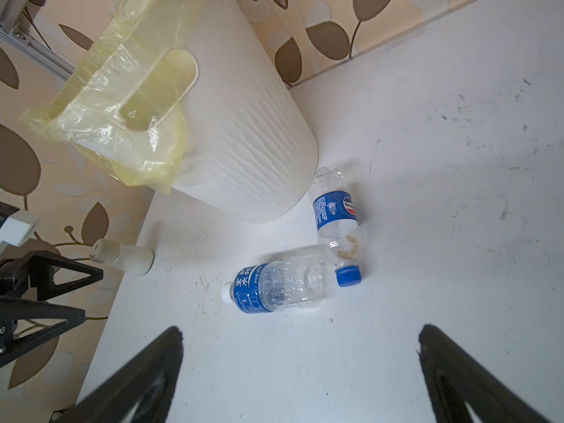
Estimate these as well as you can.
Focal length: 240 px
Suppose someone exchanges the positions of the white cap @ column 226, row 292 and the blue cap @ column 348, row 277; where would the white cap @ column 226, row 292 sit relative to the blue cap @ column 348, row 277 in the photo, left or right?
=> right
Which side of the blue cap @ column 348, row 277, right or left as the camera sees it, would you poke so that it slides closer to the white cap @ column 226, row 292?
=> right
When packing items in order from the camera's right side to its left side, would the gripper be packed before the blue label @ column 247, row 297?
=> yes
